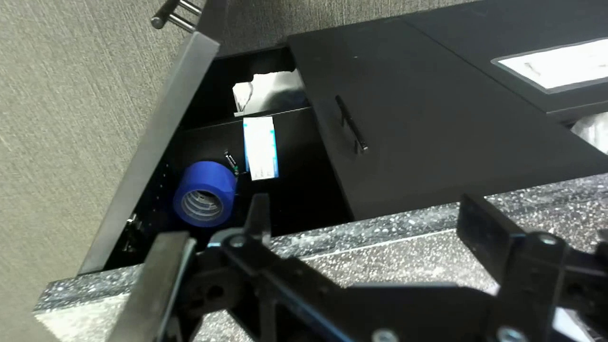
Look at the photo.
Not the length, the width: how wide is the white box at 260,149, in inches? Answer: 2.4 inches
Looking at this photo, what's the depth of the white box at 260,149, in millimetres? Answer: 660 millimetres
